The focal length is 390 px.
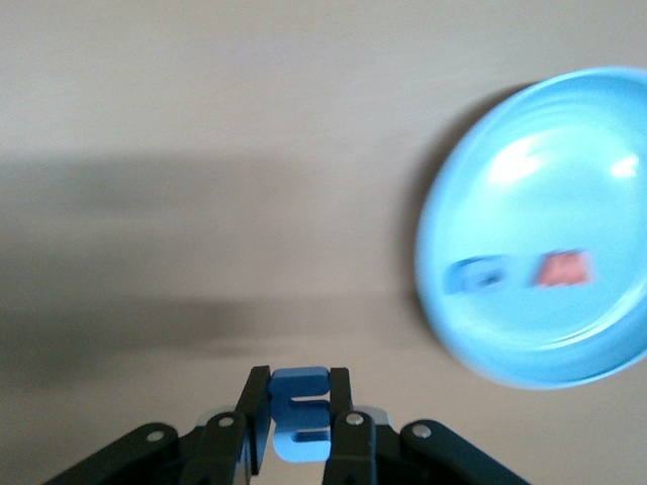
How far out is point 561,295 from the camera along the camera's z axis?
0.869ft

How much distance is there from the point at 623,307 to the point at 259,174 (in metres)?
0.262

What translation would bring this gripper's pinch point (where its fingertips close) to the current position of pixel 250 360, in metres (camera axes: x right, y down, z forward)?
(-0.040, 0.018, 0.097)

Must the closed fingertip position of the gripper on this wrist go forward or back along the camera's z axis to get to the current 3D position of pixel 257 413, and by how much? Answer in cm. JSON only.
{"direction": "back", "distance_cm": 3.6}

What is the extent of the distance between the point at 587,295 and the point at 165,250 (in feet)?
0.924

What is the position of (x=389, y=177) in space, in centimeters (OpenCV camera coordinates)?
(3.9, -4.1, 24.1)

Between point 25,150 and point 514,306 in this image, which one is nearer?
point 25,150

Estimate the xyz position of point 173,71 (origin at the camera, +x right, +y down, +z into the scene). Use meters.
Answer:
(-0.085, -0.097, 0.217)

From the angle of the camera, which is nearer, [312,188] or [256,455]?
[256,455]

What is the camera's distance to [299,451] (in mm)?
146

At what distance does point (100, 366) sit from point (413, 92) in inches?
10.31

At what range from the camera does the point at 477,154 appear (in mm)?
230

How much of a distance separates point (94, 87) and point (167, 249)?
0.322 ft

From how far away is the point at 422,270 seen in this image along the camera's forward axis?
23.2 cm

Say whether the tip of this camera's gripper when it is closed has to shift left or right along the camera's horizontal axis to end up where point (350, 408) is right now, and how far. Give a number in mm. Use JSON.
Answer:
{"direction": "right", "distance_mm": 19}

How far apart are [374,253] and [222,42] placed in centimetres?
15.1

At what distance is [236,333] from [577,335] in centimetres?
23.4

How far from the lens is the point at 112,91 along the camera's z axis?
0.709ft

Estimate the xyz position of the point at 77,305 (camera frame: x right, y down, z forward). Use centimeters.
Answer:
(-15.4, 3.8, 24.1)

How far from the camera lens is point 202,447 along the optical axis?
10.3 centimetres

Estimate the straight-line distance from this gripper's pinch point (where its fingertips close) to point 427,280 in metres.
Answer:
0.107

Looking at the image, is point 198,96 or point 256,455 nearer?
point 256,455

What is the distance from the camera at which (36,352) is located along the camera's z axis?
0.806 ft

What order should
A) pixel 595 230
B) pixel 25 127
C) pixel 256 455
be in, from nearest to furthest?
pixel 256 455, pixel 25 127, pixel 595 230

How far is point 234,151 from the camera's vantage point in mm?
230

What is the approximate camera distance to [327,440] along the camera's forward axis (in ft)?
0.484

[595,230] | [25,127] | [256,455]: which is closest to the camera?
[256,455]
